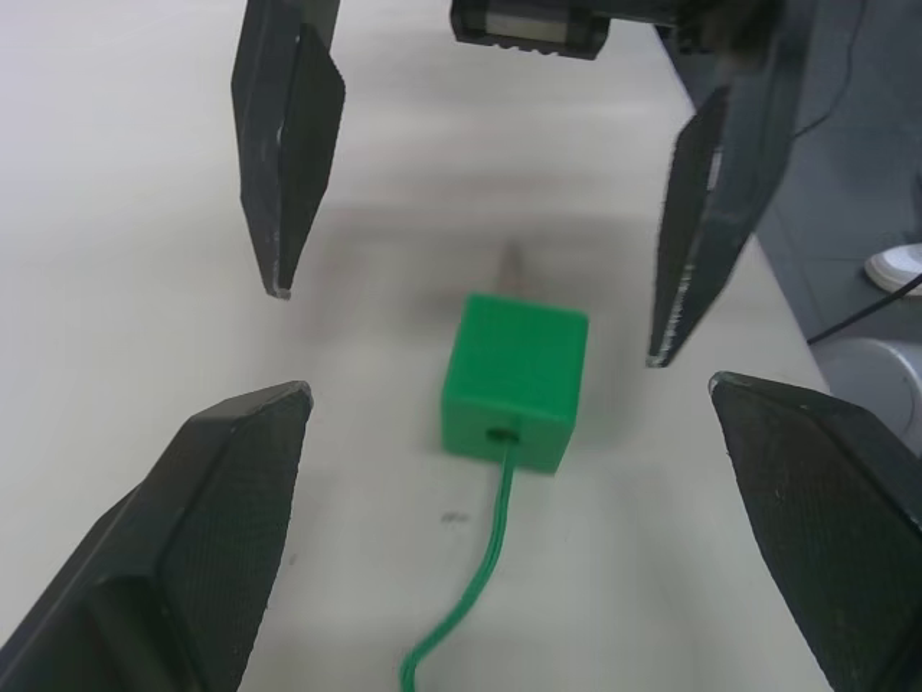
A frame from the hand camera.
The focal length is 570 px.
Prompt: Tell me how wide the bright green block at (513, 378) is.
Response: 2.7cm

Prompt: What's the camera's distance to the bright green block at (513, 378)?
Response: 11.9cm

